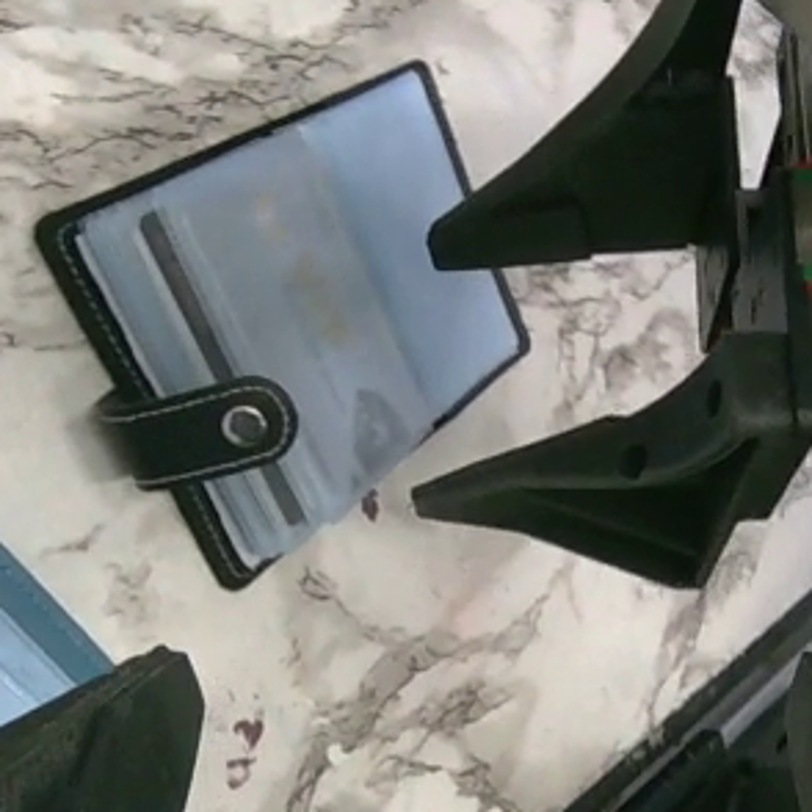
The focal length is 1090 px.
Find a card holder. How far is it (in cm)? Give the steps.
Location: (274, 327)
Edge pixels: (221, 143), (367, 490)
Apparent size = sqrt((367 - 221)^2 + (490 - 143)^2) = 376 px
Real size: about 9.9 cm
Depth = focal length * real size / apparent size = 1090 * 9.9 / 376 = 28.7 cm
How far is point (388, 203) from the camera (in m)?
0.327
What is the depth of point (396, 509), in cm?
34.7
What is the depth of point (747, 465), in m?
0.217
